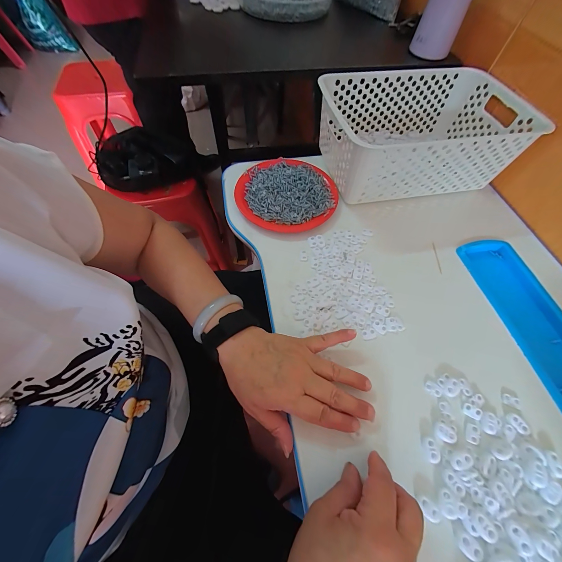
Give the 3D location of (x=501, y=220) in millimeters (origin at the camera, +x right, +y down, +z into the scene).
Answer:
(363, -99, 410)

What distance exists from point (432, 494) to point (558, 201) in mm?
432

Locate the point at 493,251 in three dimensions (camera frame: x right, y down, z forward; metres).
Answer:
(0.336, -0.047, 0.395)

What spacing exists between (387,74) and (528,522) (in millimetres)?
601

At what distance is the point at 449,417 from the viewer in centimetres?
26.7

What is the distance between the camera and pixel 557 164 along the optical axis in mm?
354

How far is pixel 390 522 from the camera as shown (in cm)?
17.2

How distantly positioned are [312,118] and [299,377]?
1540mm

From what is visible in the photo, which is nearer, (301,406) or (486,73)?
(301,406)

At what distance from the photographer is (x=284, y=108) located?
148.3 cm

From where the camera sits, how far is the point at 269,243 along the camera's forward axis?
14.98 inches

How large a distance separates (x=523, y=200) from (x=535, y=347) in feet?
0.781

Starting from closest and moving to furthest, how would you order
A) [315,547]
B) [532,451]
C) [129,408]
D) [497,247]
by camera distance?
[315,547]
[129,408]
[532,451]
[497,247]

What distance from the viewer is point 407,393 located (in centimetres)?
27.8

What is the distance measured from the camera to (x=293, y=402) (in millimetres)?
240

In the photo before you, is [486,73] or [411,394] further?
[486,73]

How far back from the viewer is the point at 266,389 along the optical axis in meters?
0.241

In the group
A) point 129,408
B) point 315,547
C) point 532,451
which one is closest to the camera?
point 315,547

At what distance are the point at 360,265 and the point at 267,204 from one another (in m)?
0.177

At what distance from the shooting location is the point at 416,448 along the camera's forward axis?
25.3 centimetres

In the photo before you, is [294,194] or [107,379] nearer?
[107,379]

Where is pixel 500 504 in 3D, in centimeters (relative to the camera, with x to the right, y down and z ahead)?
(19.5, 19.9, 22.2)

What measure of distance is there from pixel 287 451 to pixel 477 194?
51.0 cm
